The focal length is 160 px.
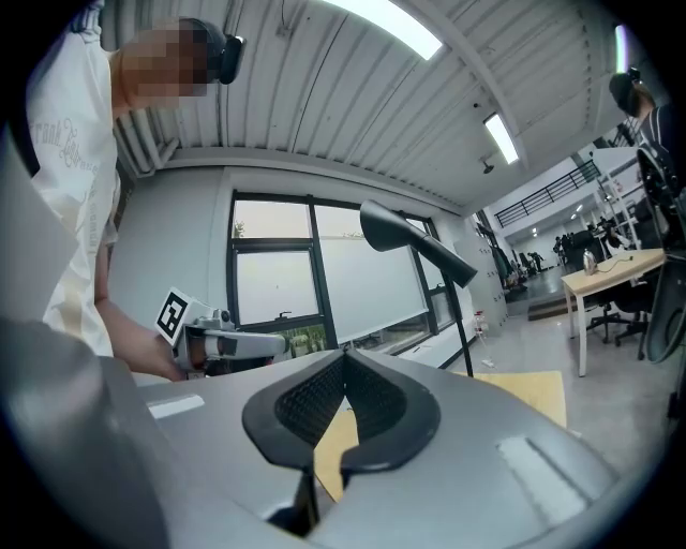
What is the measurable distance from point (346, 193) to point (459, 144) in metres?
1.818

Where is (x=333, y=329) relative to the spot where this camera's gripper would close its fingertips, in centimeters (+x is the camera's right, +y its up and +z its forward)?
(-10.6, -55.8, 150.1)

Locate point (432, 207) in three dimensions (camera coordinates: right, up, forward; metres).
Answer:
(1.723, 1.238, 2.848)

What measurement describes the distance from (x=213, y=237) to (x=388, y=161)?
227.1 cm

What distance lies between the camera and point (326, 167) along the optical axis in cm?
176.1

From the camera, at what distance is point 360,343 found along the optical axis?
1814 millimetres

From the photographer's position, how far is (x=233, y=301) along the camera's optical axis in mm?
1286

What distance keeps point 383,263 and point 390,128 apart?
5.654 feet

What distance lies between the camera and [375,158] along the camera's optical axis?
1.890 metres

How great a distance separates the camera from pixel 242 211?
160.1 centimetres

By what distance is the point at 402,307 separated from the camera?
2.184 metres

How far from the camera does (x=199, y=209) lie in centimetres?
112.8

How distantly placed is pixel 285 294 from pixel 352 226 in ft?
4.229

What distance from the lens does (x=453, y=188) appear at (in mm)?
2690

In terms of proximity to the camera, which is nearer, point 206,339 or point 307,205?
point 206,339

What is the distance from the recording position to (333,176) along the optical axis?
6.170ft

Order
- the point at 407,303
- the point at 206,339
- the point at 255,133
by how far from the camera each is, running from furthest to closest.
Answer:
the point at 407,303 → the point at 255,133 → the point at 206,339

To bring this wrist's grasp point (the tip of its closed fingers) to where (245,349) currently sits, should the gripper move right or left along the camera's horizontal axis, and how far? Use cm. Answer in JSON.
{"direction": "left", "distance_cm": 11.1}

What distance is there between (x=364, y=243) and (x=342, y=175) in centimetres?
95.9

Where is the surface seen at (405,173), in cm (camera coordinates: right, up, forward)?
(95.2, 152.3, 223.1)

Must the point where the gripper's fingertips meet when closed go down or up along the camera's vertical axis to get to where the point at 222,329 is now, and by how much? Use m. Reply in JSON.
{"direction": "down", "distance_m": 0.039}

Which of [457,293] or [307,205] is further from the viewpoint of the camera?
[457,293]

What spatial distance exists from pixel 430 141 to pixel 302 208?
192.0 centimetres

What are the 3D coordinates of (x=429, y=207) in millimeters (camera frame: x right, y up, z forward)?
(1622, 1210, 2799)

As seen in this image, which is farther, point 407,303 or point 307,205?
point 407,303

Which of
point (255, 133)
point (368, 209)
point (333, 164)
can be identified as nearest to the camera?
point (368, 209)

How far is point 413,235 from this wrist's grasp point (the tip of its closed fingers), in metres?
0.306
